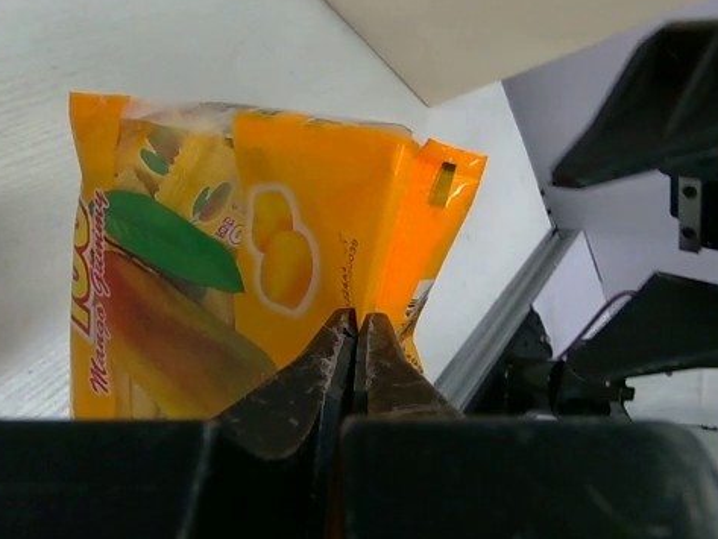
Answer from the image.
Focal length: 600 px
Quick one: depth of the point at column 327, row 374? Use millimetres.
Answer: 101 mm
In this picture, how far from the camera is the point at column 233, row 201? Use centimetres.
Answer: 16.4 cm
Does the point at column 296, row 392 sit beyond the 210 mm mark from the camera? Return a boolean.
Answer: false
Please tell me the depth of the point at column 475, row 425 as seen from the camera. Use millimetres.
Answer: 34 mm
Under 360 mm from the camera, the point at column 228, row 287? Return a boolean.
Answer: true
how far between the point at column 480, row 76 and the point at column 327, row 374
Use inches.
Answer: 19.5 in
